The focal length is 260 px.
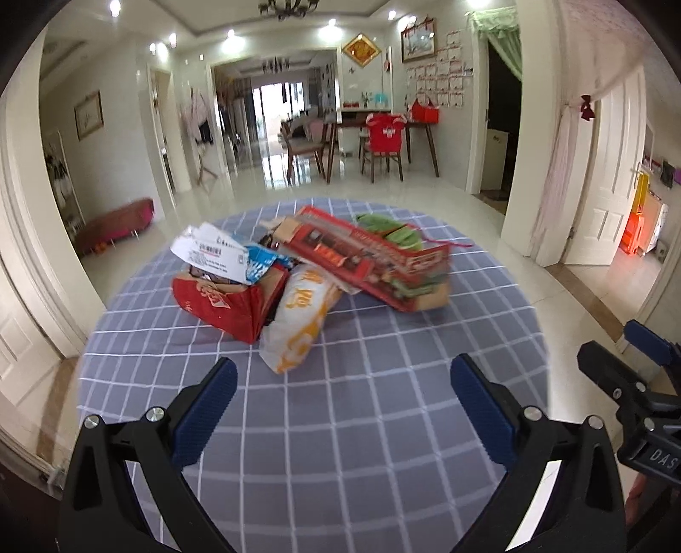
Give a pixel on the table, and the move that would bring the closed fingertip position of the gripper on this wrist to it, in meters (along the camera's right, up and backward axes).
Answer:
[383,425], offset (0.027, -0.059, -0.024)

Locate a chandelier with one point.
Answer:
(288, 7)

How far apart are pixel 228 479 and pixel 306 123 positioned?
5.37 meters

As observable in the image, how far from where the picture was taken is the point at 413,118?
2749 millimetres

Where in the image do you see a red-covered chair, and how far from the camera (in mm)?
(384,138), 2496 mm

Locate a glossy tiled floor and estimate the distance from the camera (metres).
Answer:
[383, 187], 2.704 metres

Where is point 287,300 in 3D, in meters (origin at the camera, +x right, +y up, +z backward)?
(-0.041, -0.013, -0.196)

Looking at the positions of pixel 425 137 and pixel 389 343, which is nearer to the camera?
pixel 389 343

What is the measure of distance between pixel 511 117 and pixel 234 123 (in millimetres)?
4546

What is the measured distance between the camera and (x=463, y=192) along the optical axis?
2.58 metres

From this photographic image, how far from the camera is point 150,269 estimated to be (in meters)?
0.33

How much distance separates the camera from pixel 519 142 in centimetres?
128.4

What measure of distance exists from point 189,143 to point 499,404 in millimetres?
4625

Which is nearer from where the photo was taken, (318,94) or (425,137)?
(425,137)

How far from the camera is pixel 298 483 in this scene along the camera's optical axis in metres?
0.12

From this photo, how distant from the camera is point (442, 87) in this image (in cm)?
229.5

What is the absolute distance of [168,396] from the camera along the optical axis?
0.559ft

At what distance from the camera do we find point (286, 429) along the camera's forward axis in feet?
0.51

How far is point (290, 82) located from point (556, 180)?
4.95 m

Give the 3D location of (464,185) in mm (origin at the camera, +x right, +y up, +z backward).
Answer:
(1385, 1106, -2584)

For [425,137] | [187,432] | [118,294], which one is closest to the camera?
[187,432]

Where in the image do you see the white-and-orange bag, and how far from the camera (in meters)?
(300,314), 0.188 meters
